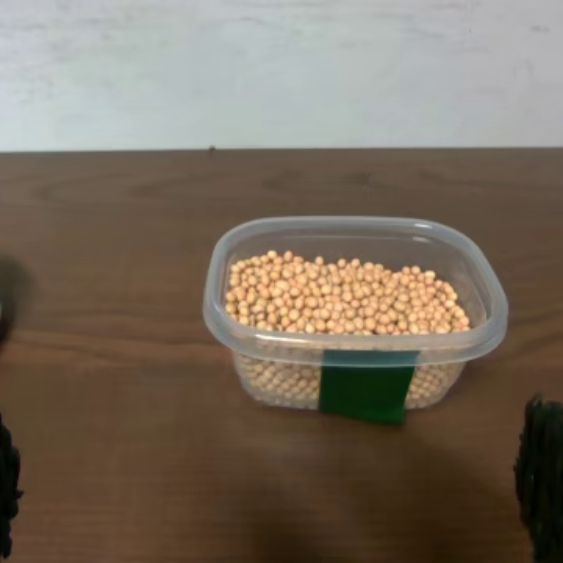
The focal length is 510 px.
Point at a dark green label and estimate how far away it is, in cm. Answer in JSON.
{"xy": [365, 390], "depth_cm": 27.5}
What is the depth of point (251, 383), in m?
0.29
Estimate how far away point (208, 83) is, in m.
0.56
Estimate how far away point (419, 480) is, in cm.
26.2
